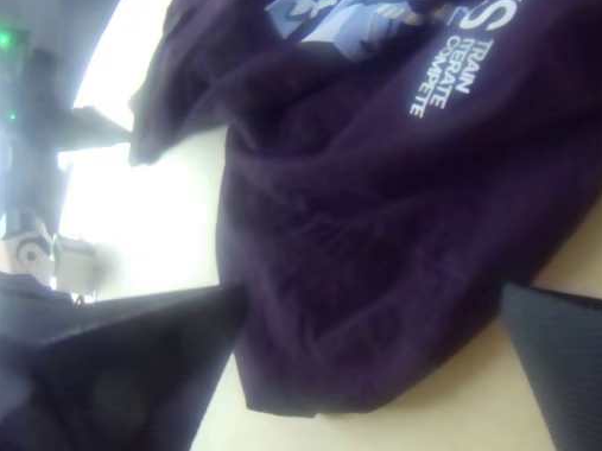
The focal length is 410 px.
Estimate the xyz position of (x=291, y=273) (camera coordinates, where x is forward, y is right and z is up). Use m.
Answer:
(0.207, -0.005, -0.024)

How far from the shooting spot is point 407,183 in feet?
0.568

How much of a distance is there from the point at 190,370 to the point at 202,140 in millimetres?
306

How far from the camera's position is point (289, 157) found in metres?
0.210

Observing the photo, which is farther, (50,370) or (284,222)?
(284,222)

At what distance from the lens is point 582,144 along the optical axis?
12.8 cm

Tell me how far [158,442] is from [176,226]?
1.003 ft

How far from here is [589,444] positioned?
5.7 centimetres

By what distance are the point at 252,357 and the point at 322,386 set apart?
1.85 inches

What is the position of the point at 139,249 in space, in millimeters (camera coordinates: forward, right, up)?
(415, -175, -28)

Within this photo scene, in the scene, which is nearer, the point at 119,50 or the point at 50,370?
the point at 50,370

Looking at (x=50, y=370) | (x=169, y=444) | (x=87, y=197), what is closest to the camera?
(x=50, y=370)

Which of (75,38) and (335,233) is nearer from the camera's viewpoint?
(335,233)

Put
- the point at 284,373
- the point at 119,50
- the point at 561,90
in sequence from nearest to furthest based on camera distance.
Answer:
the point at 561,90 < the point at 284,373 < the point at 119,50

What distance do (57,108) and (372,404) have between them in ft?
1.236

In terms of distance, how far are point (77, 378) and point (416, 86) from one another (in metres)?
0.161

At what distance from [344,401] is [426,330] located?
0.199 feet

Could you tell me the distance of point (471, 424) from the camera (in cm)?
16.0

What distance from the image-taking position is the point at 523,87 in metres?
0.125

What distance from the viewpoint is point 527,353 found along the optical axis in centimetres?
8.5

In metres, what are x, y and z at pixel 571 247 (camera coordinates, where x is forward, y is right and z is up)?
(0.143, 0.112, -0.011)

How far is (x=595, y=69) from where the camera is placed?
11.6cm

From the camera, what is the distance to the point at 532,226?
0.464ft
